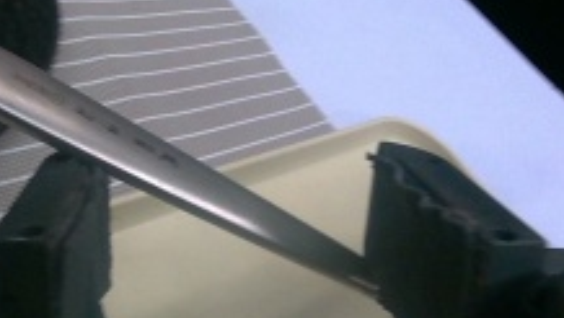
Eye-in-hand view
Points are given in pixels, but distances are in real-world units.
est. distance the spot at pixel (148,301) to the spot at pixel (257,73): 15.2 cm
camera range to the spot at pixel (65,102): 8.2 cm
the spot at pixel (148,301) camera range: 18.6 cm
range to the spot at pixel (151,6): 29.0 cm
